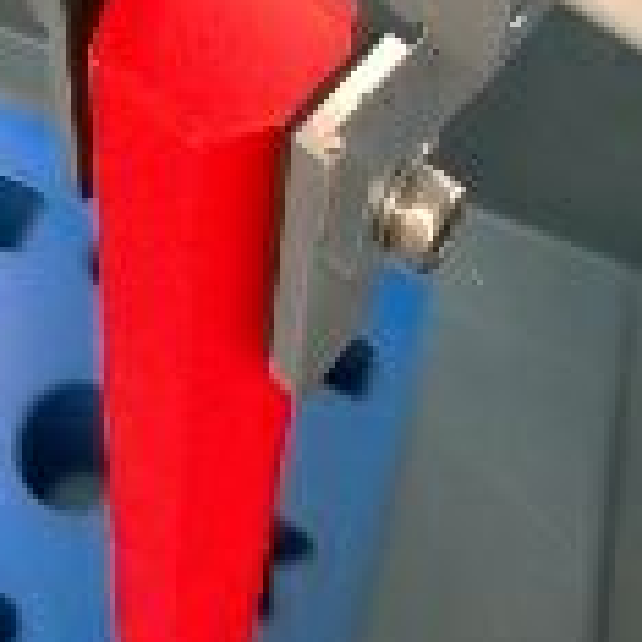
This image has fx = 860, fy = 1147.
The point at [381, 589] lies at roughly 0.352 meters from the camera.
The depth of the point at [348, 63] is 0.121 meters.
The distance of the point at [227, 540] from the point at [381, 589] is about 0.188 meters.
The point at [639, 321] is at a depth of 0.435 meters.
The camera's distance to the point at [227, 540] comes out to 0.175 meters.
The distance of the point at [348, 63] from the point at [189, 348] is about 0.040 meters.
